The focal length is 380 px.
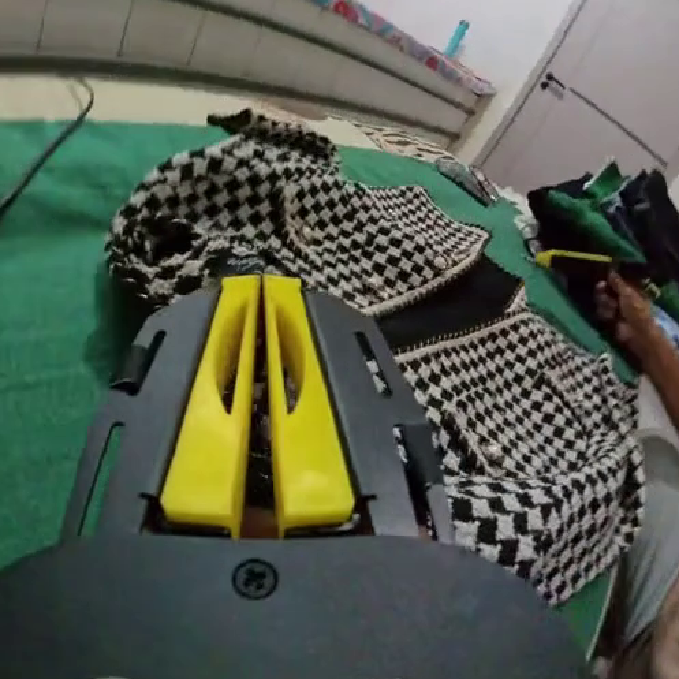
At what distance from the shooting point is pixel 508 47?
7.219ft

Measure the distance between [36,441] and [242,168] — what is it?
1.030 ft

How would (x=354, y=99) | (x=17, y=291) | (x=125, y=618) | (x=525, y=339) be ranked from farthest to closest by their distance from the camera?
(x=354, y=99)
(x=525, y=339)
(x=17, y=291)
(x=125, y=618)

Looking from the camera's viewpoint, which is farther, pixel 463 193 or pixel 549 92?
pixel 549 92

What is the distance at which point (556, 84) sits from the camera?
2132 mm

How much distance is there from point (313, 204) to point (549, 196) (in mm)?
759

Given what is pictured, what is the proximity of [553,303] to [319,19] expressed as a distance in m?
1.293

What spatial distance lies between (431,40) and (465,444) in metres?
3.289

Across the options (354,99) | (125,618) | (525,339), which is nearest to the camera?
(125,618)

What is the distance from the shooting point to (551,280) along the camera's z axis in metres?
0.929

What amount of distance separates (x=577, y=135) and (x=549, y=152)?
0.238 metres

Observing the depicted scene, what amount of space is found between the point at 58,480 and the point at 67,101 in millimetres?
574

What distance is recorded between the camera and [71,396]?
21.6 cm

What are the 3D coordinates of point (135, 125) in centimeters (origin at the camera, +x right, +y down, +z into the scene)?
(-28.7, -30.8, 44.3)

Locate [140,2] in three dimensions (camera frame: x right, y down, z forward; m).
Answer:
(-0.523, -0.941, 0.699)

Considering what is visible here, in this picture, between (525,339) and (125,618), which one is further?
(525,339)

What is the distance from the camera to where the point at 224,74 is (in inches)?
43.16

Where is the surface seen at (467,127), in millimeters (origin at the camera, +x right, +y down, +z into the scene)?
(1053, -1572, 2620)

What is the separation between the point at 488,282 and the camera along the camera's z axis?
25.01 inches

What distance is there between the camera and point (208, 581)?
1.96 inches

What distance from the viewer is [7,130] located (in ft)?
0.990

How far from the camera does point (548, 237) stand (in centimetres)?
97.0

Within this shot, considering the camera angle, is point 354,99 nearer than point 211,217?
No
